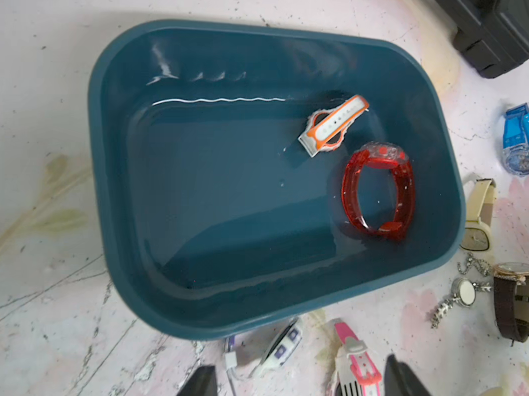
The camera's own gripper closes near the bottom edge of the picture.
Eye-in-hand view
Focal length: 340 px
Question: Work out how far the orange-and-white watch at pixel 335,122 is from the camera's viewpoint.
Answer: approximately 10.1 inches

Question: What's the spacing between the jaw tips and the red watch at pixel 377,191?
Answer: approximately 8.9 inches

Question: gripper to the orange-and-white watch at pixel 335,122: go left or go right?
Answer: right

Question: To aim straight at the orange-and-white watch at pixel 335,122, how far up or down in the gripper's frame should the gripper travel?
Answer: up: 0.7 inches

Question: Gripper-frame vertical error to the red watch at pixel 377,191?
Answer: down: 1.8 inches

